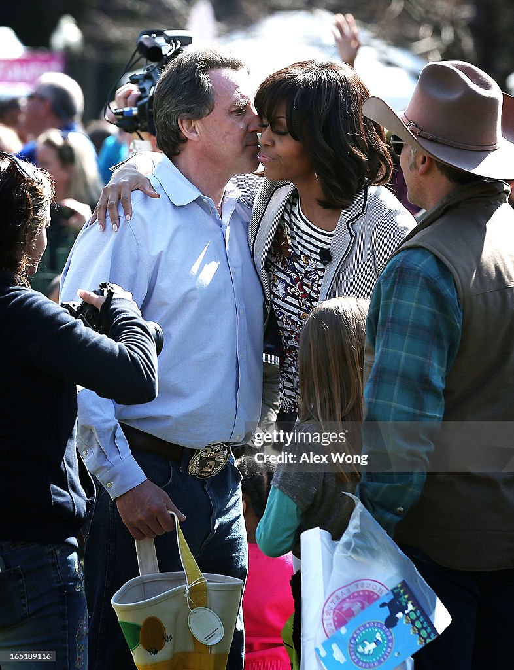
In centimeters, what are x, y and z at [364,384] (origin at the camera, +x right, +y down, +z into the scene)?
(26, 12, 434)

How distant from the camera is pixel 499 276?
4152 millimetres

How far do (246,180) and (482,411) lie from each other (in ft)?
8.13

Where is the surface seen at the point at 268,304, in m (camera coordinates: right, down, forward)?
(0.04, -0.10, 5.98)

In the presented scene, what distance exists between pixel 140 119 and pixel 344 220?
2.04 metres

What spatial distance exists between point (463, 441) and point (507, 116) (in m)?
1.26

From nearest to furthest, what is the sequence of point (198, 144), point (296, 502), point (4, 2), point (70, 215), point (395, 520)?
point (395, 520) < point (296, 502) < point (198, 144) < point (70, 215) < point (4, 2)

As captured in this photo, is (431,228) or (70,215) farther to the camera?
(70,215)

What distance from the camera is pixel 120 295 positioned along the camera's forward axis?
14.8ft

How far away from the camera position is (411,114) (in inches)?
179

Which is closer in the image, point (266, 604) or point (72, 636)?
point (72, 636)

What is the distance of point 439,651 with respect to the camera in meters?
4.14

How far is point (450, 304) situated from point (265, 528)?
1.06m

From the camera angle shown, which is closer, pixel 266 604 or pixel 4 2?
pixel 266 604

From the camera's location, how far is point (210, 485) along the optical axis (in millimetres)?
5617

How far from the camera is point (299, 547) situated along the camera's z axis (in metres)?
5.04

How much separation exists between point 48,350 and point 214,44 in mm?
2404

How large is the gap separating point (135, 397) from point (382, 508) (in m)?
0.64

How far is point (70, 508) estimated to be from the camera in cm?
446

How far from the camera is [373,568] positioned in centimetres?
383

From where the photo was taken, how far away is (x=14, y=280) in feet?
14.2

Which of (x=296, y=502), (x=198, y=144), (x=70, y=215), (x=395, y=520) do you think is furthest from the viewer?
(x=70, y=215)

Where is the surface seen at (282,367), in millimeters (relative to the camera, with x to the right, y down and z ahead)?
(86, 108, 5922)
